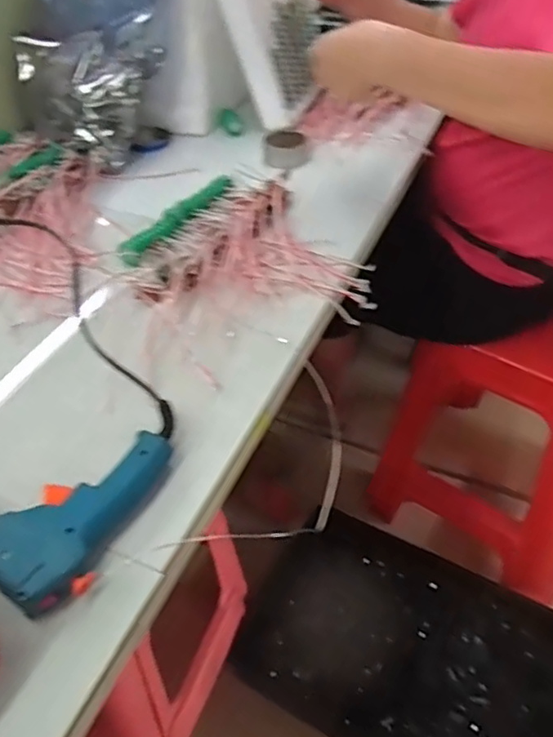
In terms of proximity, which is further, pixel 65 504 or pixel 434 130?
pixel 434 130

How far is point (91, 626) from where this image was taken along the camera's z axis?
1.307ft

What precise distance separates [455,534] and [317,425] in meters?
0.346

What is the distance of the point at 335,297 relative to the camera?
0.647 metres

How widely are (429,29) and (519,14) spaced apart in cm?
29.3

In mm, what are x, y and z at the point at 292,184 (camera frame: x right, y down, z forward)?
(21, -244, 824)

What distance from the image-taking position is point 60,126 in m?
0.847

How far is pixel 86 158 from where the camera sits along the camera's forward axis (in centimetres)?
79.4

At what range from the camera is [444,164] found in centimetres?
89.8

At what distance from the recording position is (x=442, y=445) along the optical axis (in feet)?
4.722

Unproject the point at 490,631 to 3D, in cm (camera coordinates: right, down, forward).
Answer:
(35.2, 43.3, 110.1)

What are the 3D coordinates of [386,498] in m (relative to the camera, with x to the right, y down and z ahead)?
(0.218, 0.258, 1.298)

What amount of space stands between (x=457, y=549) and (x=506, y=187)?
2.516 feet

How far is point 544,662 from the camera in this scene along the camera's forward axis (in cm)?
102.7

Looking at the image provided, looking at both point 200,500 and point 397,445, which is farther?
point 397,445

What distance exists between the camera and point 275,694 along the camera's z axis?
3.338ft

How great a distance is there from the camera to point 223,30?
34.33 inches

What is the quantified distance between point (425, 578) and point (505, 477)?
365 mm

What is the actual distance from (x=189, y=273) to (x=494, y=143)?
475 mm

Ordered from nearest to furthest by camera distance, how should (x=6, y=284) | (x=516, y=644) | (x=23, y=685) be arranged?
(x=23, y=685)
(x=6, y=284)
(x=516, y=644)

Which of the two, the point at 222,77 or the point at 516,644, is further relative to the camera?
the point at 516,644

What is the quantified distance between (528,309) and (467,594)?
1.558 ft

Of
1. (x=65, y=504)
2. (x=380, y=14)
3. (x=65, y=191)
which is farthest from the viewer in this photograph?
(x=380, y=14)
